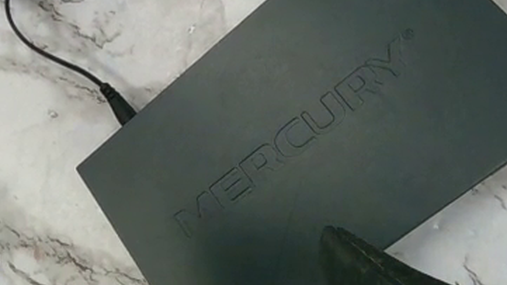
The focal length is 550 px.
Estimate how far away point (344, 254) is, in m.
0.129
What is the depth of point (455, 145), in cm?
18.0
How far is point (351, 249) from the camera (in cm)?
12.5
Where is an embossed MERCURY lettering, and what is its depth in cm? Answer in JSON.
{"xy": [297, 135], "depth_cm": 20.0}
